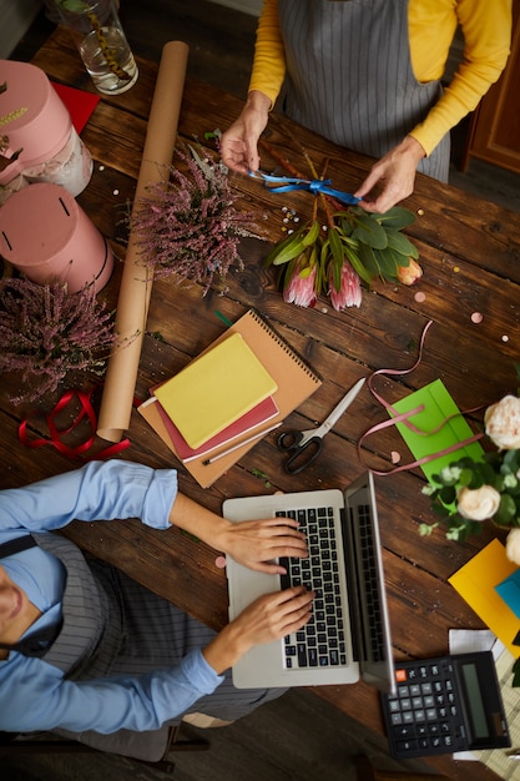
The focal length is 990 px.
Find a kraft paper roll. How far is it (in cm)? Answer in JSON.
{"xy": [139, 270], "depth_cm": 172.7}
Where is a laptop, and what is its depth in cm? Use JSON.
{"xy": [334, 584], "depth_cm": 162.4}
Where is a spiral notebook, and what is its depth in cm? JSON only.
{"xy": [283, 397], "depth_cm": 168.0}
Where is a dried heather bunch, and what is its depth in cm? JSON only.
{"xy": [191, 223], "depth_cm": 163.0}
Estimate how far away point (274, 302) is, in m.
1.73
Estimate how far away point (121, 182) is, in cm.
182.0
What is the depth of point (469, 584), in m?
1.58
